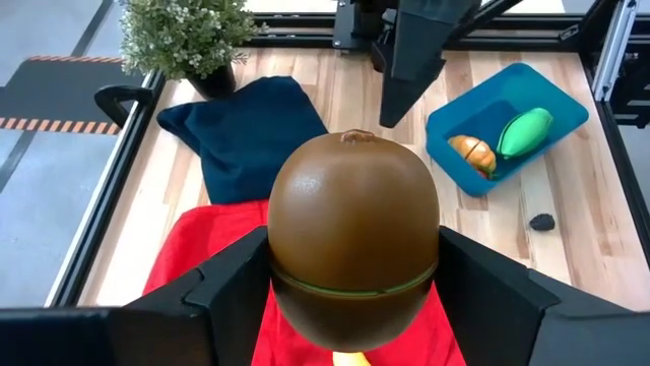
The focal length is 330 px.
Along the camera's depth axis, is the tiny dark ball farther or closer than the smooth brown egg-shaped toy fruit at (352, 204)?
farther

To end up at the smooth brown egg-shaped toy fruit at (352, 204), does the red cloth at (210, 227) have to move farther from the camera or closer to it?
closer

quick one: does the smooth brown egg-shaped toy fruit at (352, 204) move right or left to get to the tiny dark ball?
right

The smooth brown egg-shaped toy fruit at (352, 204) stays put; if you carried the red cloth at (210, 227) there, would you move it right or left across the image?
right

